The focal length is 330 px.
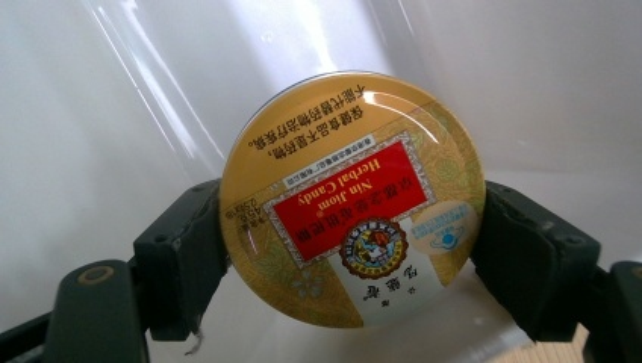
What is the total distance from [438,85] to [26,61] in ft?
0.721

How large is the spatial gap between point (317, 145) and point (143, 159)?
0.479 ft

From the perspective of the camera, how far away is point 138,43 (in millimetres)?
171

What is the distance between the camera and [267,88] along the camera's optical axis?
0.182 metres

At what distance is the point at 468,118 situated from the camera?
0.652 feet

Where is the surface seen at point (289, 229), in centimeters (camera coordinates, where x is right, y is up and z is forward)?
(-0.7, -1.1, 7.5)

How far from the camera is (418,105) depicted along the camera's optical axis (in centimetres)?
7.2

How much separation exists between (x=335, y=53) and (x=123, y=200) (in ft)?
0.473

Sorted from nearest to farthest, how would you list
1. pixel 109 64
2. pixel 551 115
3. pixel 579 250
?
pixel 579 250
pixel 109 64
pixel 551 115

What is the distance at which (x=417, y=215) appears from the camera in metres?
0.076

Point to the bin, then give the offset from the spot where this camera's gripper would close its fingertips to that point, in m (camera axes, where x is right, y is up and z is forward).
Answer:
(114, 114), offset (-0.119, 0.042, 0.062)

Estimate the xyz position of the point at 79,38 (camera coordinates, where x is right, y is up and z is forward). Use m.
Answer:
(-0.123, 0.073, 0.167)

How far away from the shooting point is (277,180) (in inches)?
2.86

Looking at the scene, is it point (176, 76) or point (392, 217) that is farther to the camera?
point (176, 76)

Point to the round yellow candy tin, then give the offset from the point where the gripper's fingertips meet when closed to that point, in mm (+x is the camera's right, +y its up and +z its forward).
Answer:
[352, 200], offset (-2, 2, -38)

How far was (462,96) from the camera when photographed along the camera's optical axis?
0.643 feet

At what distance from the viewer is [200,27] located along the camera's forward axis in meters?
0.173

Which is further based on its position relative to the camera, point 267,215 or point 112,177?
point 112,177
